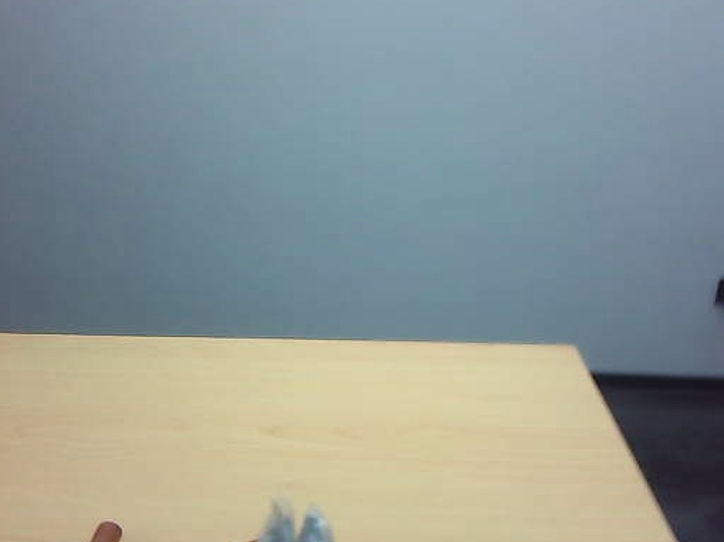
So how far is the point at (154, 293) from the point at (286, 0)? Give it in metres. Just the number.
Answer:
0.94
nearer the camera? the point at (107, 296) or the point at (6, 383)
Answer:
point at (6, 383)
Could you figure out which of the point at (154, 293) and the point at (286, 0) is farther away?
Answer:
point at (154, 293)
